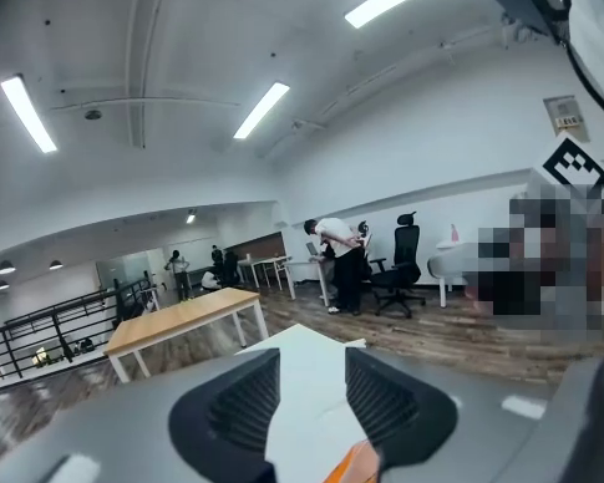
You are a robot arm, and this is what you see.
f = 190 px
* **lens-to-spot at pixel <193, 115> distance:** 2.17 m
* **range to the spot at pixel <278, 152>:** 3.39 m
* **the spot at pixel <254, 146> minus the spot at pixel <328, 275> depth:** 0.75 m
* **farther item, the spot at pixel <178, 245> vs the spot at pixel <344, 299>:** the spot at pixel <178, 245>
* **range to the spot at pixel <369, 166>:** 2.33 m
